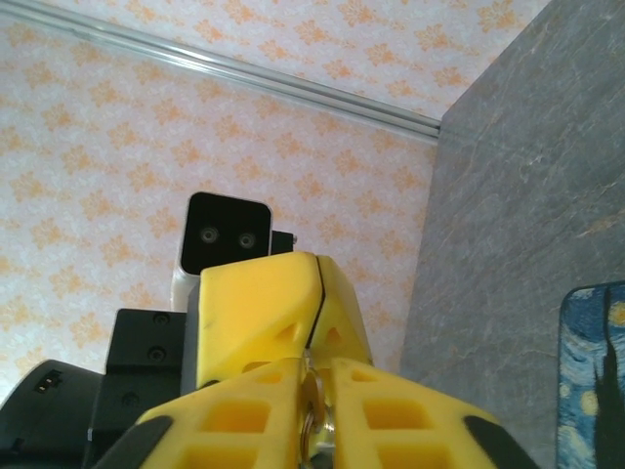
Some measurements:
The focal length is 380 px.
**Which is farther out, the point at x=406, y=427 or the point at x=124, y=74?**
point at x=124, y=74

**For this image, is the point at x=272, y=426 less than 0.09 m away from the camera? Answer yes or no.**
yes

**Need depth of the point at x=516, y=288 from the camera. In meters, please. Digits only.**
0.386

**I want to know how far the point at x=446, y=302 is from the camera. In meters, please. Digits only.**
0.528

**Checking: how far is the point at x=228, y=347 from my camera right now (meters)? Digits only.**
0.092

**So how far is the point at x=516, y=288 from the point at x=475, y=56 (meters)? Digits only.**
0.397

